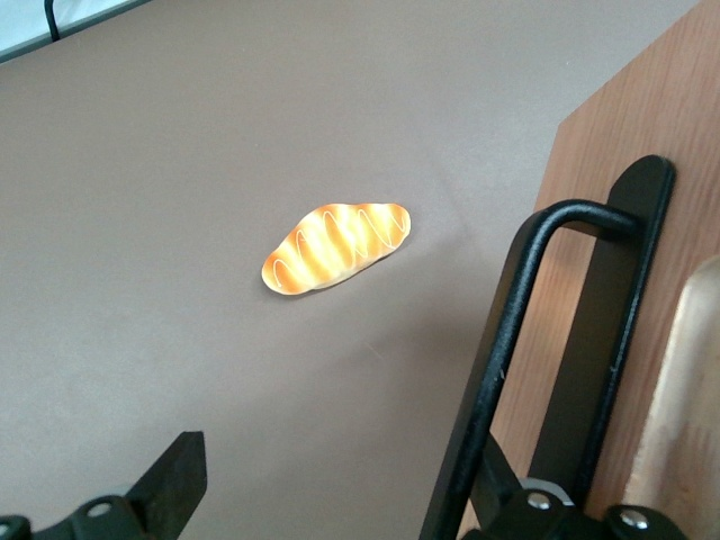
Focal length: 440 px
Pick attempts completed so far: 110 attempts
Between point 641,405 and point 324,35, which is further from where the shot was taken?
point 324,35

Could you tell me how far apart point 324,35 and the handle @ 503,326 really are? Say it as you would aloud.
fifteen inches

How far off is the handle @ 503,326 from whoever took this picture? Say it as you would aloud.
five inches

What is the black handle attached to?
A wooden panel

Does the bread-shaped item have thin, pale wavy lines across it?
Yes, it does

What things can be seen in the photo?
A bread-shaped item, a black handle on a wooden panel, a grey surface and black gripper parts are in view.

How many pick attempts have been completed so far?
110 attempts

